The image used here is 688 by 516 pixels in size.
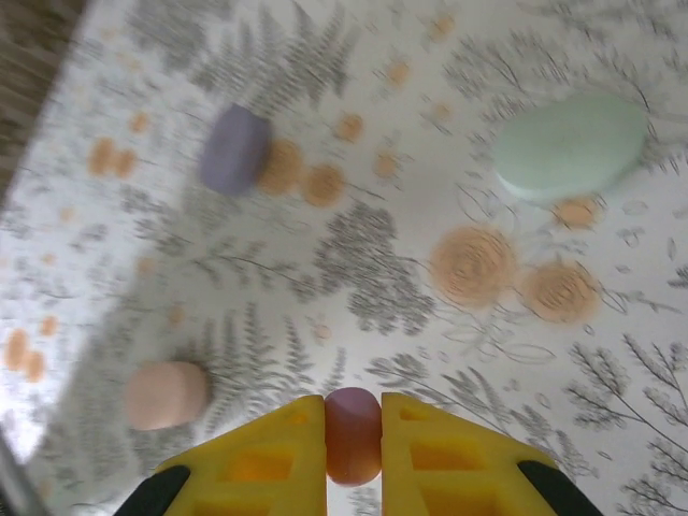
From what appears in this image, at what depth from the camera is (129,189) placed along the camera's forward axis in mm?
361

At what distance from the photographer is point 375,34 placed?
0.27m

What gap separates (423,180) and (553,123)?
0.07m

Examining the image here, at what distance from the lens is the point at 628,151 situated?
0.544ft

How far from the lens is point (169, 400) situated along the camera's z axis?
258 mm

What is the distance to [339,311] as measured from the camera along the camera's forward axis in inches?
9.54

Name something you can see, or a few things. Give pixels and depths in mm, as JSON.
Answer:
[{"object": "small pinkish-purple earbud", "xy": [352, 435], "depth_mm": 87}]

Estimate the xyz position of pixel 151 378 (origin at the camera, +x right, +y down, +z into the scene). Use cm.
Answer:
(-12.7, 7.8, 26.9)

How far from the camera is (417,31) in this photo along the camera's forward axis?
25.3cm

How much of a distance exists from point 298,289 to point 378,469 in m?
0.17

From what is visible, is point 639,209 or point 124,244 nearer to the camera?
point 639,209

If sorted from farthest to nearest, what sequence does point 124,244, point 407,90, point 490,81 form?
point 124,244 > point 407,90 > point 490,81

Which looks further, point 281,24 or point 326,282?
point 281,24

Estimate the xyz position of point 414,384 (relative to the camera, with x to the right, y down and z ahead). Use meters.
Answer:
(0.034, 0.065, 0.214)

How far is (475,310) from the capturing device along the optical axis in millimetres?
206

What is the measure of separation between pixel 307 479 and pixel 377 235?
0.610ft

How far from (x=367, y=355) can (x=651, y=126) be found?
0.17m

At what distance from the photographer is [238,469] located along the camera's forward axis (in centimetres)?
7.2
